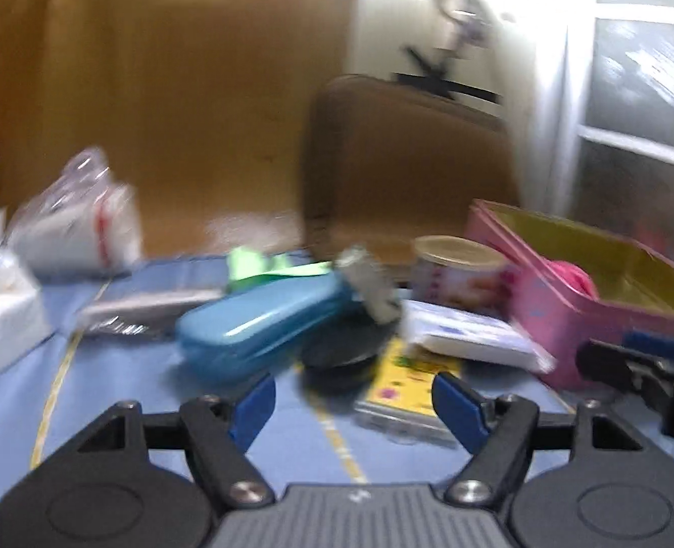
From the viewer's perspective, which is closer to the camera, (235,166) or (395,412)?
(395,412)

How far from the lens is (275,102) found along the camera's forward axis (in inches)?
17.03

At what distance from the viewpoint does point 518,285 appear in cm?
27.8

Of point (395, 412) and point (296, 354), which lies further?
point (296, 354)

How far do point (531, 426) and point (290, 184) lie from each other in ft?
1.455

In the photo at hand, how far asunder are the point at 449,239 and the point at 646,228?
0.431 m

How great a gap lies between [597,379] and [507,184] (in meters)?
0.422

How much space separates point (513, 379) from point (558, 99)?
609 millimetres

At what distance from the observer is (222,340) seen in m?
0.187

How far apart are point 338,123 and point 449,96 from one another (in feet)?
0.662

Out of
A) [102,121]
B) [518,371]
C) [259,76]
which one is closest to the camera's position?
[518,371]

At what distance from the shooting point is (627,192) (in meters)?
0.498

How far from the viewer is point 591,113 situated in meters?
0.538

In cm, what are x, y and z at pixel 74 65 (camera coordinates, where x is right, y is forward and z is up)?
(-31.0, 30.8, 24.6)

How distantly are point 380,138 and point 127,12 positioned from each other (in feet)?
1.204

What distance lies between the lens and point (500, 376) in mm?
227

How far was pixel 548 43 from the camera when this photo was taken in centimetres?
54.2

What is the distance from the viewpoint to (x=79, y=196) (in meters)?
0.317

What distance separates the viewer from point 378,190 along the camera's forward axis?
0.485m

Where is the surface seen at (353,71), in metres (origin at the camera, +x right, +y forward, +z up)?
(0.019, 0.455, 0.273)

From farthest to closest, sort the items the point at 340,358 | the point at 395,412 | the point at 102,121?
the point at 102,121 → the point at 340,358 → the point at 395,412

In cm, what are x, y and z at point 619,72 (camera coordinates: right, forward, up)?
(49.9, 46.1, 37.4)

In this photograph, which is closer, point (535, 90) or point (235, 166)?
point (235, 166)
